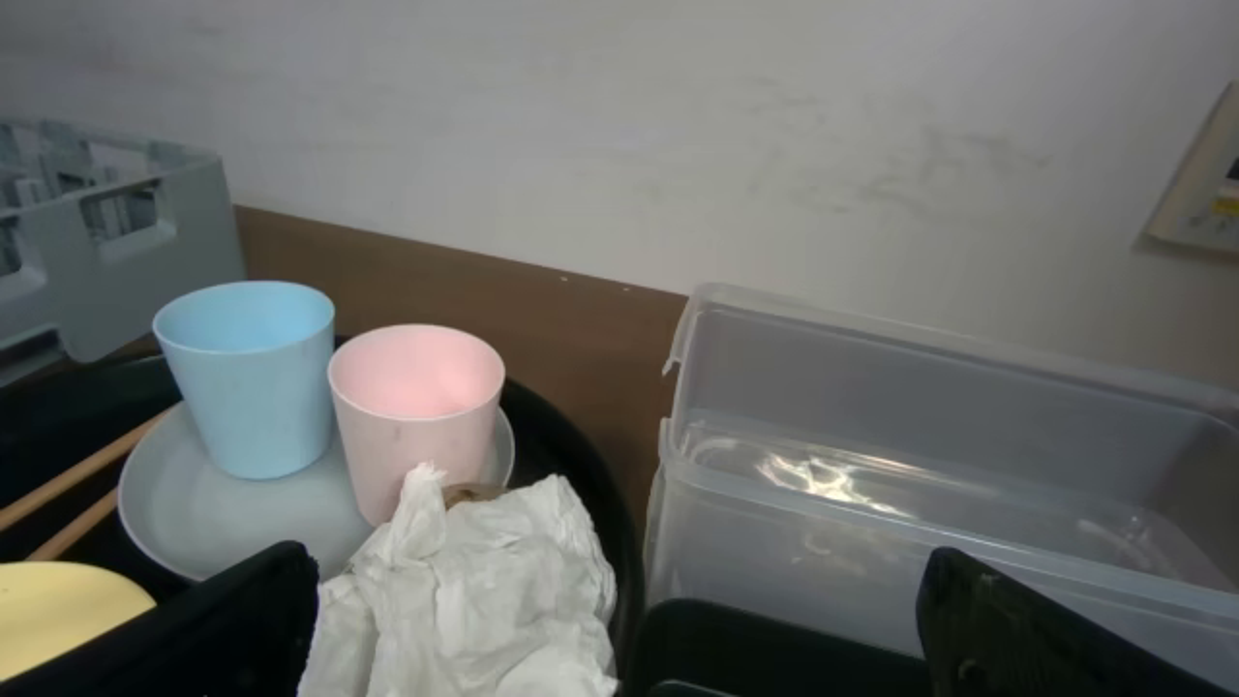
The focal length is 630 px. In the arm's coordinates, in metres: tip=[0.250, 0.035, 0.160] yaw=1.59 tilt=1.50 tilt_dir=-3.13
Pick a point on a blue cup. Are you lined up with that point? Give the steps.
Blue cup: at (242, 332)
Where the gripper would land, going straight down: below the picture
Gap right in the picture ≈ -0.191 m
Gap up in the picture ≈ 0.234 m
Picture right, in the arm's axes = (cos(yaw), sin(yaw)) = (cos(1.59), sin(1.59)) = (-0.019, 1.000)
Picture up, in the arm's axes = (-sin(yaw), cos(yaw)) = (-1.000, -0.019)
Move = gap right × picture right + gap up × picture up = -0.191 × (-0.019, 1.000) + 0.234 × (-1.000, -0.019) = (-0.230, -0.195) m
New position = tip + move = (0.250, 0.035) + (-0.230, -0.195) = (0.020, -0.160) m
Length of the move = √((-0.230)² + (-0.195)²) = 0.302 m
Lined up (within 0.02 m)? 0.302 ≥ 0.02, so no
